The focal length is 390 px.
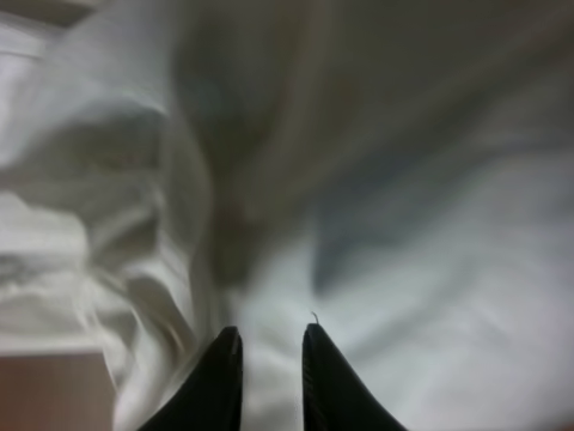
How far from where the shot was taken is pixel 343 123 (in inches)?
3.63

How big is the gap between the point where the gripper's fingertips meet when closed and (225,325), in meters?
0.026

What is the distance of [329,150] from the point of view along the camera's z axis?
9.5 centimetres

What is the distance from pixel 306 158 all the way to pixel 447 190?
3.6 cm

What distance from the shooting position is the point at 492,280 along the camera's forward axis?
110mm

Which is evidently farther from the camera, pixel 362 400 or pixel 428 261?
pixel 428 261

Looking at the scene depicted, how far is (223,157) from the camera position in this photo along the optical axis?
0.096m

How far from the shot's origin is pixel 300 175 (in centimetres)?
9.7

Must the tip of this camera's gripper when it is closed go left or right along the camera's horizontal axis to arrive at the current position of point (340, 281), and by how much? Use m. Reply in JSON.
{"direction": "right", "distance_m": 0.019}

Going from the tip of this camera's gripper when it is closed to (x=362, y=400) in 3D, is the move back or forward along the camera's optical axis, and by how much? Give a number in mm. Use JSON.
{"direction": "back", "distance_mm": 34}

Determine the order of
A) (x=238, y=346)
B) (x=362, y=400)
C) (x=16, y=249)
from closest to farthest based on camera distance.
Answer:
(x=362, y=400), (x=238, y=346), (x=16, y=249)

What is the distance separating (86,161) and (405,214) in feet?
0.268

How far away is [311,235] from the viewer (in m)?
0.104

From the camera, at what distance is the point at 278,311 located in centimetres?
11.5

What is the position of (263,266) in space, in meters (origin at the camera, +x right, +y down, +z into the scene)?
(-0.007, 0.014, 0.108)

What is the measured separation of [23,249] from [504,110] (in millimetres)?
132

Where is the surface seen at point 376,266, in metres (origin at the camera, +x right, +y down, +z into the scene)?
(0.024, 0.014, 0.108)

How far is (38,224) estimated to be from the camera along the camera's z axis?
103mm

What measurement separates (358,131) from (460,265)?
4.8 cm

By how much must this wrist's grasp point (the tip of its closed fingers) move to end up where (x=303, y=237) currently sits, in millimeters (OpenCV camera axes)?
(8, -29, 9)

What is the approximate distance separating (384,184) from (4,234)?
10.4 cm

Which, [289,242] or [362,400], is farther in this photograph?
[289,242]

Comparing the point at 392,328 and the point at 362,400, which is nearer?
the point at 362,400

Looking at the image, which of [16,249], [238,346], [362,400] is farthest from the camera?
[16,249]

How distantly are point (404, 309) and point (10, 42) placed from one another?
0.384ft

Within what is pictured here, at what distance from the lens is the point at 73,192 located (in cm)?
9.8

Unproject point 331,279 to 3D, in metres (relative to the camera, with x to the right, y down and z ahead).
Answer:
(0.012, 0.018, 0.110)
